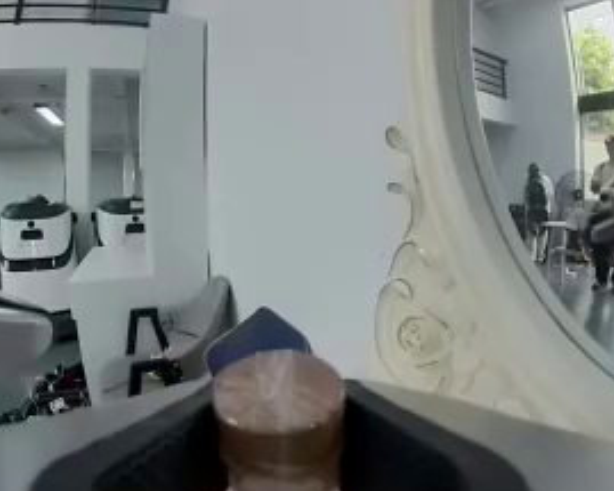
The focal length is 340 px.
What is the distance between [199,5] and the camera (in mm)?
1360

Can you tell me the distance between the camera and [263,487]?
0.09 meters

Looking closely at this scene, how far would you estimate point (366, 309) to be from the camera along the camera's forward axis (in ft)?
1.57

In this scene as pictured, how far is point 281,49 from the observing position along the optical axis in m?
0.63

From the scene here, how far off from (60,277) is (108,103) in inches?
72.12

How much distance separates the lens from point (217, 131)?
1173 millimetres

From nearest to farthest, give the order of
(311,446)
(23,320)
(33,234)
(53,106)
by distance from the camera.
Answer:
(311,446)
(23,320)
(33,234)
(53,106)

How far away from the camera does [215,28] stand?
1.13m

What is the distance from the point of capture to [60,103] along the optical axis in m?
3.02

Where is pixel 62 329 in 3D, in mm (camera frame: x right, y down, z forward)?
(-1667, 621, 2063)

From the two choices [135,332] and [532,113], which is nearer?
[532,113]

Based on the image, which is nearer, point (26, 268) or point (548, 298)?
point (548, 298)

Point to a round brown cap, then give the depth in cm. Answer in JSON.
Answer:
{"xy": [281, 412], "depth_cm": 8.6}

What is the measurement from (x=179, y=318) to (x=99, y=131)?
2.54 metres

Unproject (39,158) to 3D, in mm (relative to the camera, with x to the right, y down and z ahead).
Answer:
(-3334, -1008, 3527)

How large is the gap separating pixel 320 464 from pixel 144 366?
1007 millimetres

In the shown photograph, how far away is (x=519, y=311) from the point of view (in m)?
0.26

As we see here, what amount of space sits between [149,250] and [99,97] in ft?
8.14
